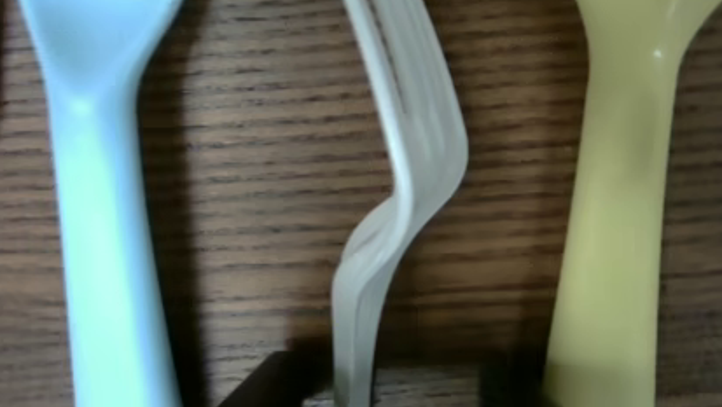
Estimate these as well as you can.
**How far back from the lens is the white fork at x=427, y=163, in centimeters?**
Depth: 8.5 centimeters.

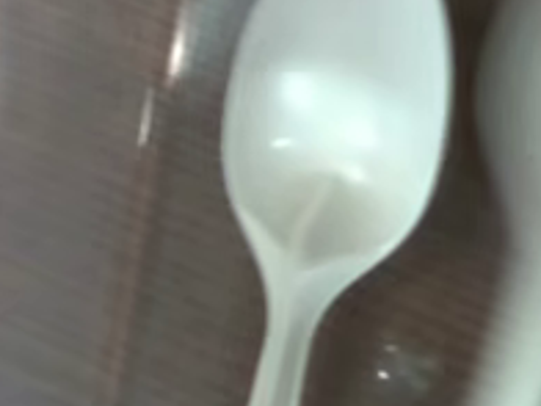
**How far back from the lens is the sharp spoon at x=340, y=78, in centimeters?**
Depth: 13.0 centimeters.

